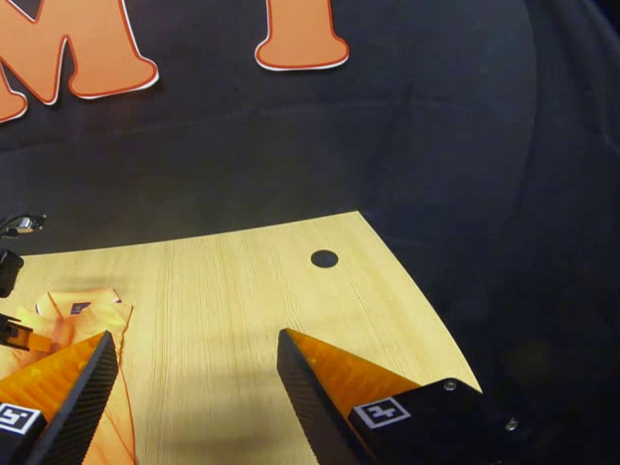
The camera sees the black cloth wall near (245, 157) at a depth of 55.0 centimeters.
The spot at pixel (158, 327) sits 45.0 centimeters from the camera.
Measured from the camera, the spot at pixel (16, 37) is 23.8 centimeters away.
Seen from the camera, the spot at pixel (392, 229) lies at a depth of 77.0 centimeters.
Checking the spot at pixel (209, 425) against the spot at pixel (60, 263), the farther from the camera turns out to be the spot at pixel (60, 263).
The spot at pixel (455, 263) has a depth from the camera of 84.9 centimeters.
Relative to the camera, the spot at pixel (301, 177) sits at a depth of 61.9 centimeters.
